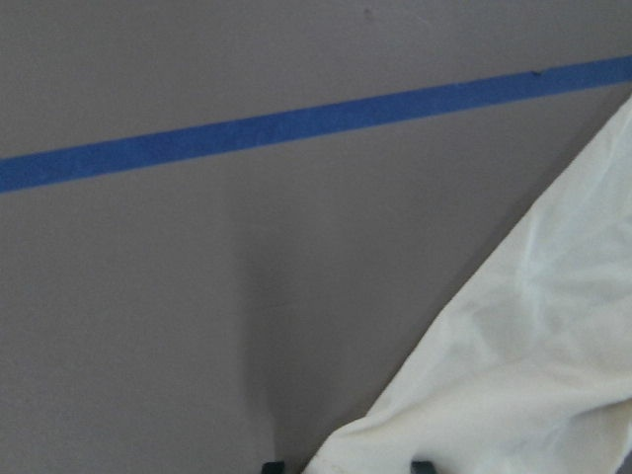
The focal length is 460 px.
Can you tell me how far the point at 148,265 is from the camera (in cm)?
14.8

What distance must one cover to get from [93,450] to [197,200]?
0.285ft

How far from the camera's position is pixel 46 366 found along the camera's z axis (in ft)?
0.47

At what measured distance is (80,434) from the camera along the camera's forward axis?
14.6cm

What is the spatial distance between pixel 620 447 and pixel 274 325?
5.17 inches

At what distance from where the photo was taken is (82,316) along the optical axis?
5.70 inches

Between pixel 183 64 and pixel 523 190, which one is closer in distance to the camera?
pixel 183 64

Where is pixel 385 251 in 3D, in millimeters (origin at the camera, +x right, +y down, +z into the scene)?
(25, 4, 163)

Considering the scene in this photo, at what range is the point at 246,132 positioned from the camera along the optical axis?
0.501ft

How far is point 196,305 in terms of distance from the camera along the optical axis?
5.96 inches

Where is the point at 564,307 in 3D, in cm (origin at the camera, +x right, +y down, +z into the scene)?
(9.3, 2.5, 17.2)

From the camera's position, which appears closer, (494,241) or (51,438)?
(51,438)

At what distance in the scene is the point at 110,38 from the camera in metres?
0.14

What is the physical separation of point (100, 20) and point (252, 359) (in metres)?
0.12

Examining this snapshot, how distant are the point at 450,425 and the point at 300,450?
2.05 inches

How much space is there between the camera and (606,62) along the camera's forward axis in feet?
0.58

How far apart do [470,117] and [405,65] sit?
0.100 feet

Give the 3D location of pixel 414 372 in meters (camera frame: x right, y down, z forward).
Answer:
(0.034, 0.046, 0.160)

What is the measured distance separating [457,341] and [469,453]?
0.120ft

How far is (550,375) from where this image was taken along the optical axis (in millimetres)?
165
